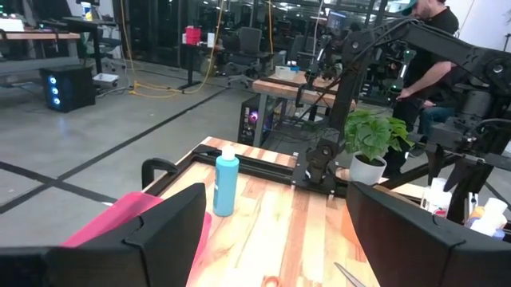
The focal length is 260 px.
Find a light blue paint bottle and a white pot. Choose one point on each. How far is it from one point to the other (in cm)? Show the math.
Light blue paint bottle: at (227, 163), depth ≈ 54.7 cm
White pot: at (366, 174), depth ≈ 75.0 cm
Offset across the image ≈ 38.1 cm
Depth offset = 75.0 − 54.7 = 20.3 cm
Total distance = √(offset across the image² + depth offset²) = √(38.1² + 20.3²) = 43.2 cm
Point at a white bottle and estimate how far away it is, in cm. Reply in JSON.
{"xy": [439, 196], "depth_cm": 53.5}
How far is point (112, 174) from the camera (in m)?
2.069
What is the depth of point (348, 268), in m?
0.507
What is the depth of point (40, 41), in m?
3.081
